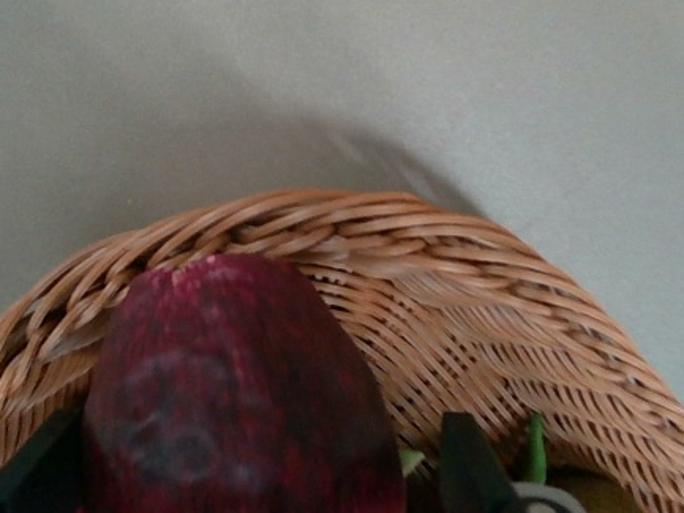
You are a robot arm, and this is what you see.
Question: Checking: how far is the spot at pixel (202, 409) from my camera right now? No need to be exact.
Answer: The camera's distance to the spot at pixel (202, 409) comes out to 5 inches.

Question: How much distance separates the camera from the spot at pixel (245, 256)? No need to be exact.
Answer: The camera sees the spot at pixel (245, 256) at a depth of 6 inches.

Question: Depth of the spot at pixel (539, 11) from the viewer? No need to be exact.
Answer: The z-distance from the camera to the spot at pixel (539, 11) is 8 inches.

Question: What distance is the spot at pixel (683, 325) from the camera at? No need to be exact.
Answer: The range from the camera to the spot at pixel (683, 325) is 11 inches.

